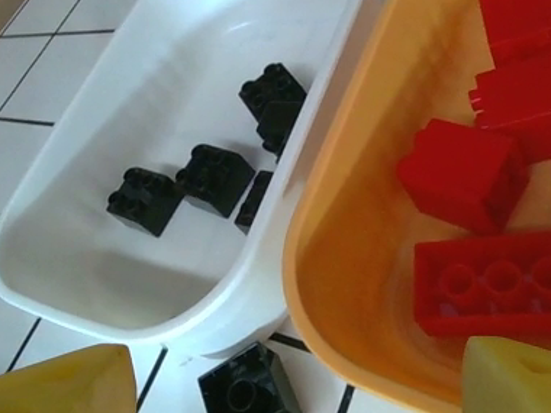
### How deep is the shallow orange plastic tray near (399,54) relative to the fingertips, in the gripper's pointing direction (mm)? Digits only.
183

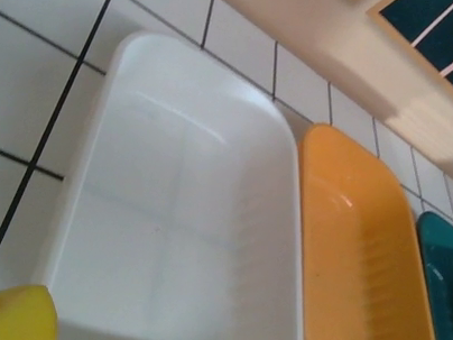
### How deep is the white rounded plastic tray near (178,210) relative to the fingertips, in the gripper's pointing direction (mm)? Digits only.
210

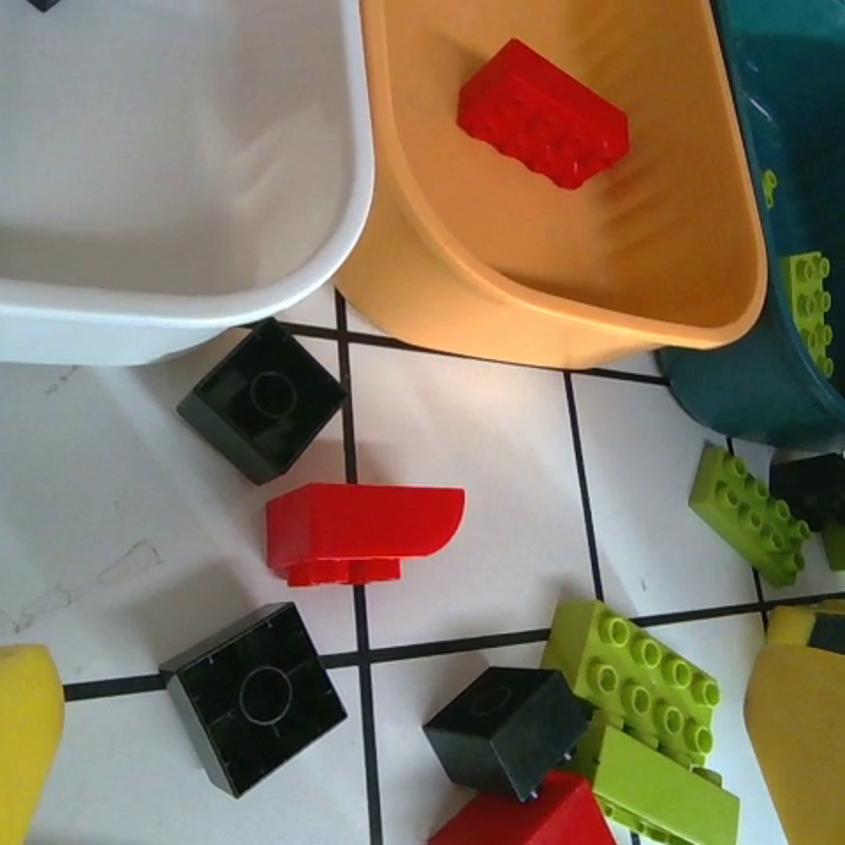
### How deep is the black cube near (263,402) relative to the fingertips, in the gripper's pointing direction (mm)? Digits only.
98

